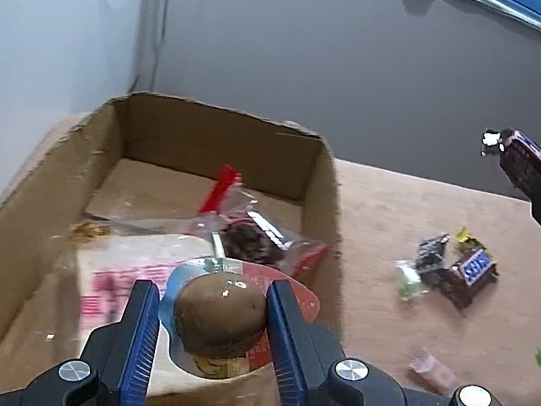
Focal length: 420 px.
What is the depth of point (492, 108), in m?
0.763
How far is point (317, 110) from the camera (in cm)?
81.6
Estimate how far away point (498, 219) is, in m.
0.368
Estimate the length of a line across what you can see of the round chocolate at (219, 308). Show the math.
True size ≈ 2.5 cm
Opposite edges: (219, 272), (219, 358)
Size in the image = 358 - 272 = 86 px
